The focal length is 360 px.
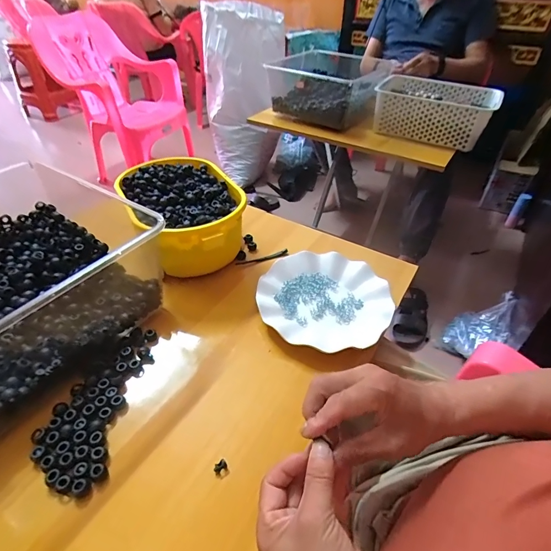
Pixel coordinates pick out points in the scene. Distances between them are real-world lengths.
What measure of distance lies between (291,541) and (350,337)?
9.56 inches

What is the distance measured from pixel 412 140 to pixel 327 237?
1.784ft

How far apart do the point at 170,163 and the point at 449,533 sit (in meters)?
0.61

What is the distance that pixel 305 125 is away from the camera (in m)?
1.05

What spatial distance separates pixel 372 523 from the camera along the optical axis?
34.9cm

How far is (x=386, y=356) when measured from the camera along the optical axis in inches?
18.89

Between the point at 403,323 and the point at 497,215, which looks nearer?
the point at 403,323

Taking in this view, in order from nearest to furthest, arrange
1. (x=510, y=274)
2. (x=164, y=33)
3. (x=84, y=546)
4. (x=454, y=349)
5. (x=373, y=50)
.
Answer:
(x=84, y=546) → (x=454, y=349) → (x=510, y=274) → (x=373, y=50) → (x=164, y=33)

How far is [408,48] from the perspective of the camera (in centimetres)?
152.6

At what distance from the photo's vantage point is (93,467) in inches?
13.35

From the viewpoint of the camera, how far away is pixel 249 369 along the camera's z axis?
43.4 cm

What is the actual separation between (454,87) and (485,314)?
2.151ft

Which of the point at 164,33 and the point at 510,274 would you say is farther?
the point at 164,33

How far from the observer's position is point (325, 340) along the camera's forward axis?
1.464 ft

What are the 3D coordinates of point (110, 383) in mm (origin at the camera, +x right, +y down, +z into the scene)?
(-187, 123, 403)

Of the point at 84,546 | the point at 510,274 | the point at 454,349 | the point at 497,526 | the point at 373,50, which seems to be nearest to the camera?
the point at 497,526

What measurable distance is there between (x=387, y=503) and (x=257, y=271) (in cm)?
35.5

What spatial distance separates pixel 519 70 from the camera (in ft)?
5.26

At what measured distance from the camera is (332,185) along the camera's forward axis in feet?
5.11

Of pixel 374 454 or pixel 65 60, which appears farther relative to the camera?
pixel 65 60

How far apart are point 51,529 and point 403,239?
1.35 meters

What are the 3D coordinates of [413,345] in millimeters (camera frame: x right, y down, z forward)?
(417, 212, 1076)

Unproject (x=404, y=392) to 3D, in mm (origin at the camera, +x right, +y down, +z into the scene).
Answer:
(113, 103, 311)
